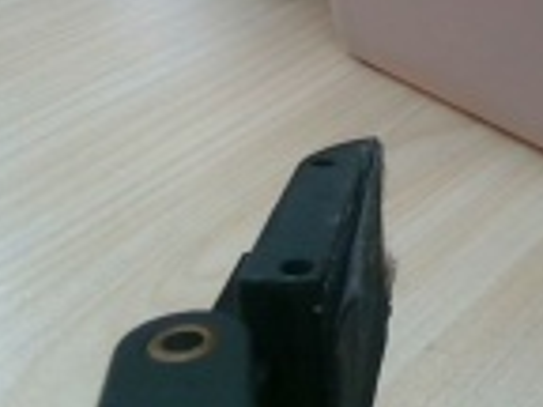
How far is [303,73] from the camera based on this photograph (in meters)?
0.32

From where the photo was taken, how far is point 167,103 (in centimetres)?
32.0

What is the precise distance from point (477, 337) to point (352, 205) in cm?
12.8

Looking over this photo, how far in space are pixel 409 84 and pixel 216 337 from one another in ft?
0.78

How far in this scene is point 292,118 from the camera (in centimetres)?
29.6

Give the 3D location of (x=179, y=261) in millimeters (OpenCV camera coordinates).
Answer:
(-25, 16, 249)

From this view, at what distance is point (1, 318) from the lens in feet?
0.81

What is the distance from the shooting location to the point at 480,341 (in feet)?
0.67

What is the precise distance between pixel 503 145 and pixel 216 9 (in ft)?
0.54

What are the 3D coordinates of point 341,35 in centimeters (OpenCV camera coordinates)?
(2.7, -6.5, 31.8)

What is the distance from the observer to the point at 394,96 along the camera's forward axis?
29.6 centimetres

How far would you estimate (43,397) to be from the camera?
0.22 m

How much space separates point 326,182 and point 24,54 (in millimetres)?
301

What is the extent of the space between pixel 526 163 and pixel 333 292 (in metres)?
0.19

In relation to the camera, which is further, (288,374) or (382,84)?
(382,84)

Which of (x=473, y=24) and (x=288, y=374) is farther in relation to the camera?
(x=473, y=24)

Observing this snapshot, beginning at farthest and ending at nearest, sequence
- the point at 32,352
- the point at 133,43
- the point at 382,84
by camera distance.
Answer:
the point at 133,43 > the point at 382,84 > the point at 32,352

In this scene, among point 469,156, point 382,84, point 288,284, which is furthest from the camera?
point 382,84

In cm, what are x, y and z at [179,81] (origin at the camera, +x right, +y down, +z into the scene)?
(-3.4, -4.8, 33.0)

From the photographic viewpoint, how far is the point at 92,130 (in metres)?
0.31

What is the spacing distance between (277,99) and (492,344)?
5.52 inches

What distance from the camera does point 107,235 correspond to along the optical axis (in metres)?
0.26

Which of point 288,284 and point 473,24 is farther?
point 473,24
